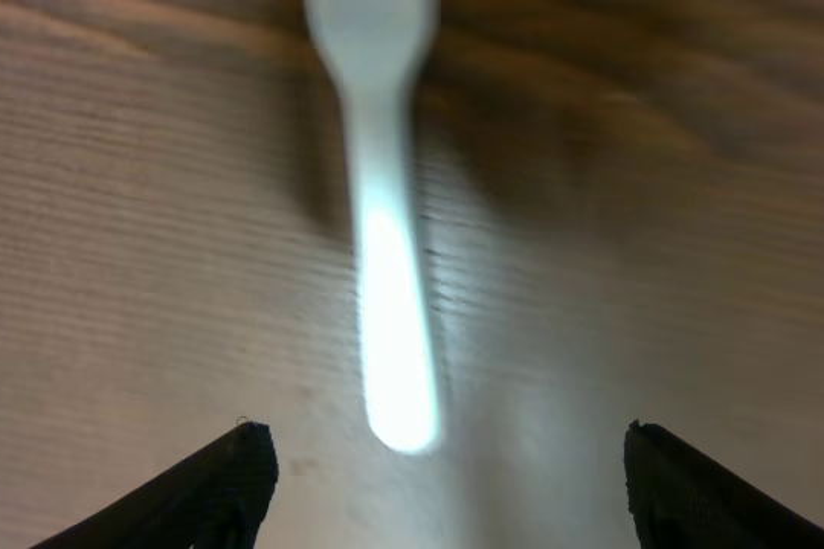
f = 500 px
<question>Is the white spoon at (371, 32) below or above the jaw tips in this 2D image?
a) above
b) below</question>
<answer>a</answer>
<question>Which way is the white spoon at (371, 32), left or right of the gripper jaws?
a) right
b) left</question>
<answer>b</answer>
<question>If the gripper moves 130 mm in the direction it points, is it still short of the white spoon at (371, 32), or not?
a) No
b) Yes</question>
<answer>a</answer>
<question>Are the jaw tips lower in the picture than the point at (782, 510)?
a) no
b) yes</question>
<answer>a</answer>
